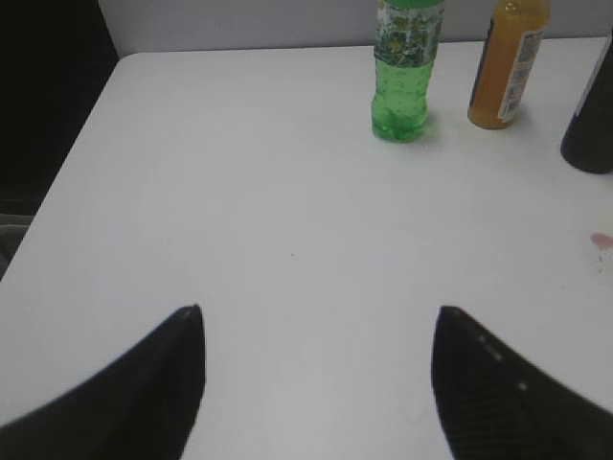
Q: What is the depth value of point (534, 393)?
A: 8 cm
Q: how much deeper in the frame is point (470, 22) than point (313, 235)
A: 21 cm
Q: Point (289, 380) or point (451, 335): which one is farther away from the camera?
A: Point (289, 380)
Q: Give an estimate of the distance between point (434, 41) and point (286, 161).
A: 17 cm
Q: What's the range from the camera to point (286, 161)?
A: 47 cm
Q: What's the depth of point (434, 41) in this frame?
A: 41 cm
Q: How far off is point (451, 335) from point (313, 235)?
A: 30 cm
